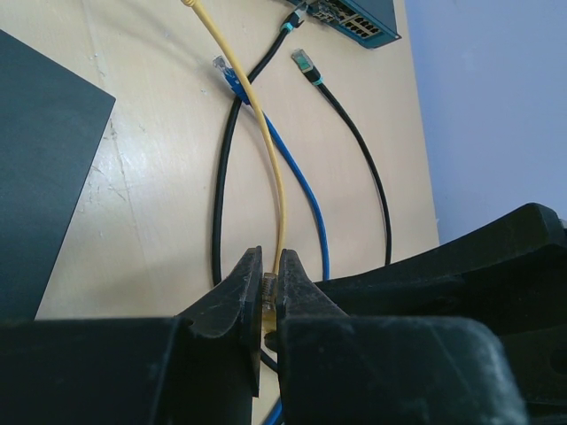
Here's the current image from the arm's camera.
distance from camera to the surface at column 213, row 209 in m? Around 0.261 meters.
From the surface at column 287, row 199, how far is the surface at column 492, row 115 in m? Around 0.492 meters.
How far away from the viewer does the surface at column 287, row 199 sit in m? Around 0.332 meters.
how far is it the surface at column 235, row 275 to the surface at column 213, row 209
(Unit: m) Around 0.159 meters.
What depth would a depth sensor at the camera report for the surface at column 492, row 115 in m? Around 0.614 meters.
